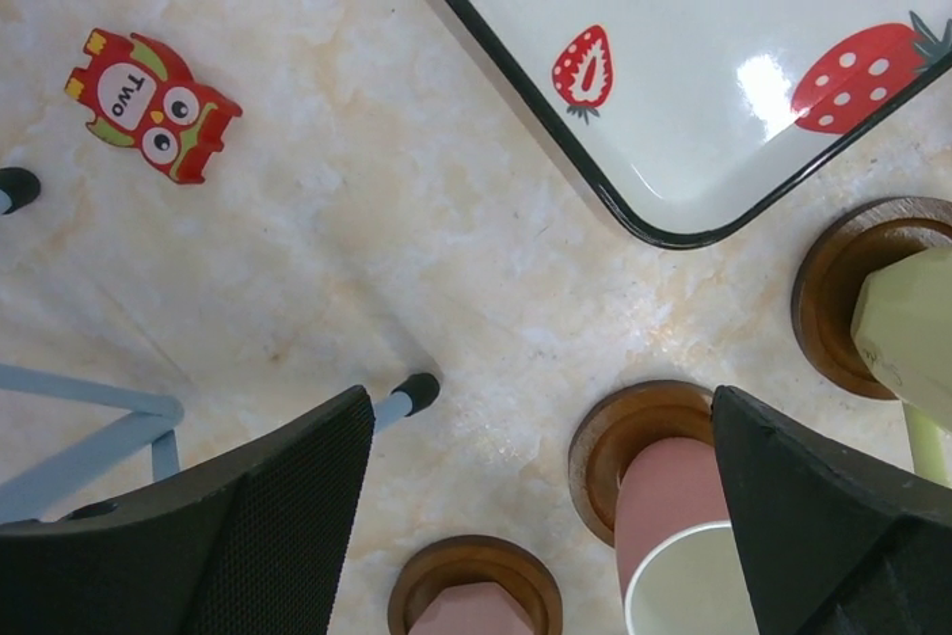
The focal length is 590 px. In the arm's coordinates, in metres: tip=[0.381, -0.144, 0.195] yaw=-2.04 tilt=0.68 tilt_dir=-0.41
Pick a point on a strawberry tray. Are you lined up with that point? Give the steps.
Strawberry tray: at (697, 98)
Spot straight below the gripper: (557, 299)
Gap right in the image ~ 0.070 m
Gap up in the image ~ 0.104 m
Image right, in the arm's axes = (cos(yaw), sin(yaw)) = (cos(-2.04), sin(-2.04)) = (-0.452, -0.892)
Image up, in the arm's axes = (-sin(yaw), cos(yaw)) = (0.892, -0.452)
Move = gap right * image right + gap up * image up = 0.070 * (-0.452, -0.892) + 0.104 * (0.892, -0.452) = (0.061, -0.109) m
Goal = tip + move = (0.381, -0.144) + (0.061, -0.109) = (0.442, -0.253) m
Length of the move = sqrt(0.061**2 + (-0.109)**2) = 0.125 m
Lined up (within 0.02 m)? 0.125 >= 0.02, so no
